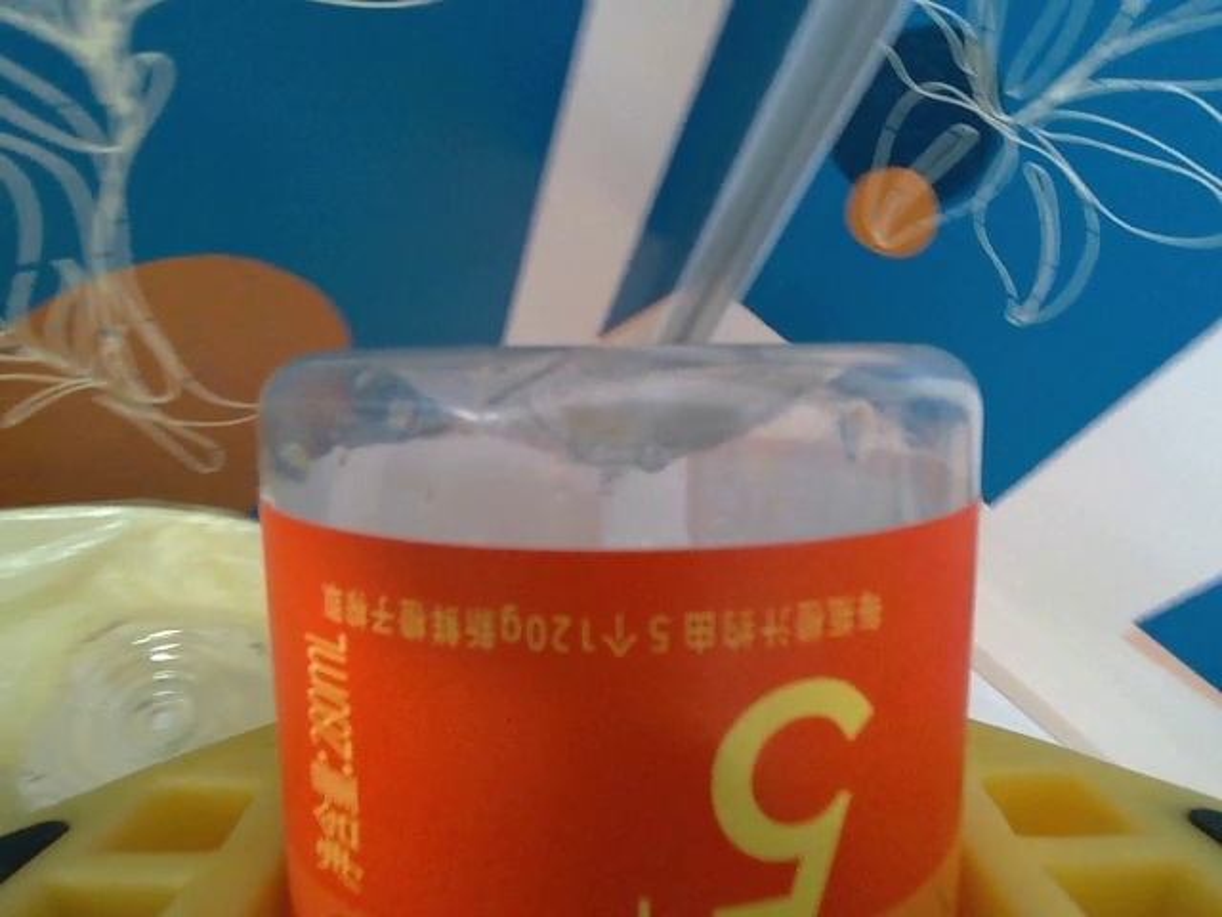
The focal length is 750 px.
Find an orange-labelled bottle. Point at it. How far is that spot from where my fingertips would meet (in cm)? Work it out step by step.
Where the fingertips would meet: at (624, 737), depth: about 9.4 cm
Orange-labelled bottle: at (621, 688), depth: about 5.0 cm
Forward = object depth - fingertip depth = 5.0 - 9.4 = -4.4 cm
Right of the fingertips: about -0.1 cm
Down from the fingertips: about -2.0 cm
Straight-line distance = sqrt(forward^2 + right^2 + down^2) = sqrt((-4.4)^2 + (-0.1)^2 + (-2.0)^2) = 4.8 cm
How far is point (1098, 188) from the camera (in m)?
0.419
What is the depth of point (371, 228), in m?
0.274
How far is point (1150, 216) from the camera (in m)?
0.410
